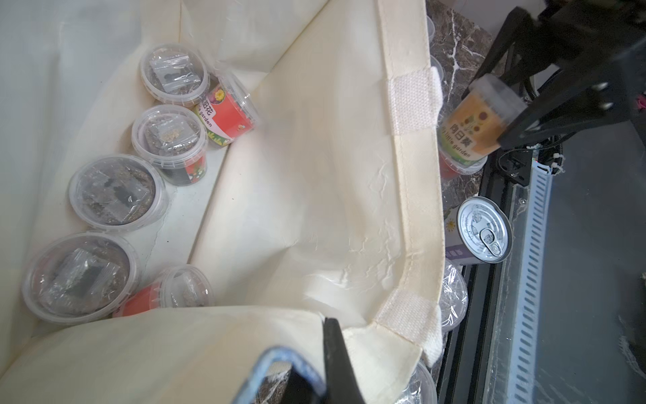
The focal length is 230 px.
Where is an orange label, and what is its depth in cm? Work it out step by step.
Pixel: (471, 128)
Opposite edges: (452, 113), (491, 152)
Size in pixels = sqrt((491 - 452)**2 + (152 - 113)**2) = 55 px
True size ~ 5.2 cm
Depth = focal length * true size / size in pixels = 230 * 5.2 / 55 = 21.7 cm
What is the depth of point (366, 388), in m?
0.112
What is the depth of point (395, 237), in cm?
17.3
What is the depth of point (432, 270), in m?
0.157
